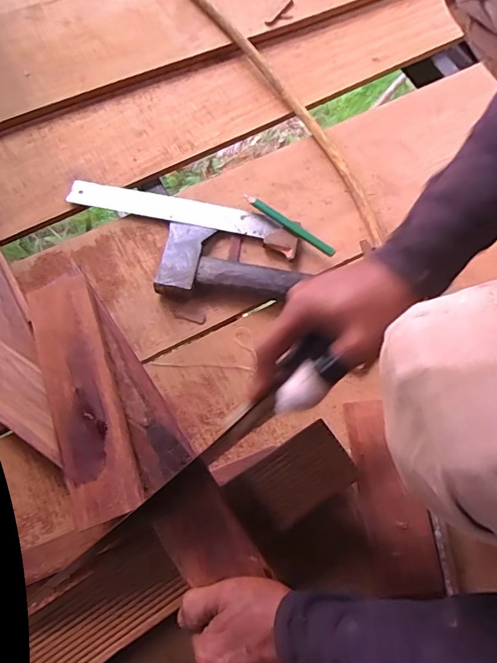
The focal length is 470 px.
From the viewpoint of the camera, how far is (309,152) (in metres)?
0.648

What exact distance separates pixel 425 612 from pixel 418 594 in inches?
7.56

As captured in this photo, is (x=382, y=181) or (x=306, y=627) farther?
(x=382, y=181)

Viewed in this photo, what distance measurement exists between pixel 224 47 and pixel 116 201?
30.5cm

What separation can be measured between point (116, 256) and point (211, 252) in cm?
12.1

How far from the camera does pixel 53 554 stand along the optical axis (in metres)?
0.457

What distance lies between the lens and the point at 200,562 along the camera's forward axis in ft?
1.301

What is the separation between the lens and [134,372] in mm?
468

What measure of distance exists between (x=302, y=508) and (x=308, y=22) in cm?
70.7

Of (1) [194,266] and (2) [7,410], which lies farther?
(1) [194,266]

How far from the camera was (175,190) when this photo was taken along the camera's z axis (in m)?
0.632

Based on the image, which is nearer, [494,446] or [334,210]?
[494,446]

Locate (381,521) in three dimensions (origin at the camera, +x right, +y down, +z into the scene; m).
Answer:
(0.134, 0.191, 0.468)

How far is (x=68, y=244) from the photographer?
1.945 feet

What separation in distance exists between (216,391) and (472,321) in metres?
0.358

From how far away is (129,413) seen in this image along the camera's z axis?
1.484 feet

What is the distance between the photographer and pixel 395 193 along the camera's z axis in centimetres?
62.6

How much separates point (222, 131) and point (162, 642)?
0.620 meters

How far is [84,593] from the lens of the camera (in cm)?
41.9

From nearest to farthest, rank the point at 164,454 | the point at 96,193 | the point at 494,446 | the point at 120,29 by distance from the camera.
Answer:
the point at 494,446
the point at 164,454
the point at 96,193
the point at 120,29

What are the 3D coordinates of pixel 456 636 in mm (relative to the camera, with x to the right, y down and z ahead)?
(110, 161, 246)

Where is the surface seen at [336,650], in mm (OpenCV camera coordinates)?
(57, 204, 298)

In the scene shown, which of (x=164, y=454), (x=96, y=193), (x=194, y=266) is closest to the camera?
(x=164, y=454)
